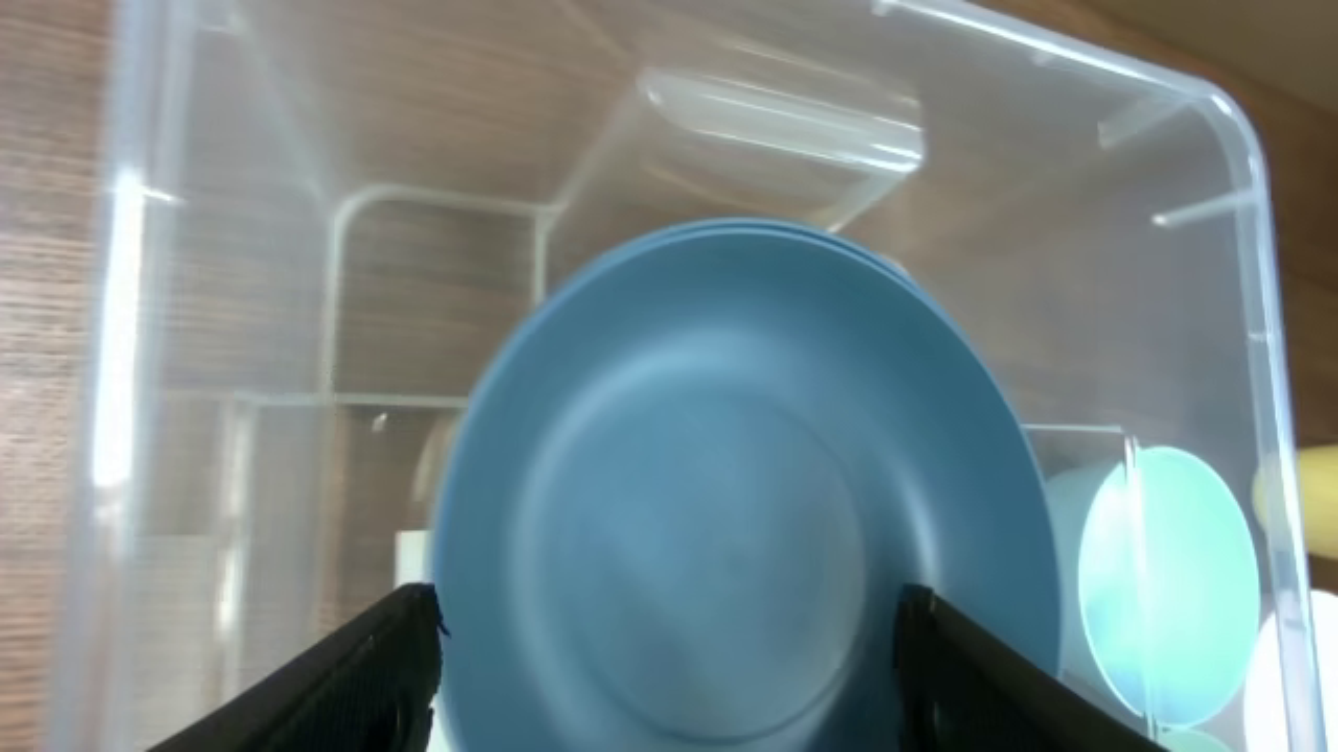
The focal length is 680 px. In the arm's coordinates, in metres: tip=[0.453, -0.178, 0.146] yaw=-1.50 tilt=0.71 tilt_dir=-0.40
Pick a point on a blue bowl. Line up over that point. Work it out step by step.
Blue bowl: pixel (730, 521)
Spot straight below the gripper: (523, 546)
Gap right in the image ≈ 0.076 m
Gap up in the image ≈ 0.006 m
Image right, in the arm's axes = (cos(yaw), sin(yaw)) = (cos(-1.50), sin(-1.50)) = (0.071, -0.997)
Image up, in the arm's axes = (-sin(yaw), cos(yaw)) = (0.997, 0.071)
Move = gap right × image right + gap up × image up = 0.076 × (0.071, -0.997) + 0.006 × (0.997, 0.071) = (0.011, -0.075) m
New position = tip + move = (0.453, -0.178) + (0.011, -0.075) = (0.464, -0.253) m
Length of the move = √(0.011² + (-0.075)²) = 0.076 m
Already lined up (within 0.02 m)? 0.076 ≥ 0.02, so no
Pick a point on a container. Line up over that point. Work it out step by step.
Container: pixel (210, 249)
Spot straight below the gripper: (523, 546)
Gap right in the image ≈ -0.100 m
Gap up in the image ≈ 0.093 m
Image right, in the arm's axes = (cos(yaw), sin(yaw)) = (cos(-1.50), sin(-1.50)) = (0.071, -0.997)
Image up, in the arm's axes = (-sin(yaw), cos(yaw)) = (0.997, 0.071)
Move = gap right × image right + gap up × image up = -0.100 × (0.071, -0.997) + 0.093 × (0.997, 0.071) = (0.086, 0.106) m
New position = tip + move = (0.453, -0.178) + (0.086, 0.106) = (0.539, -0.072) m
Length of the move = √(0.086² + 0.106²) = 0.136 m
Already lined up (within 0.02 m)? 0.136 ≥ 0.02, so no
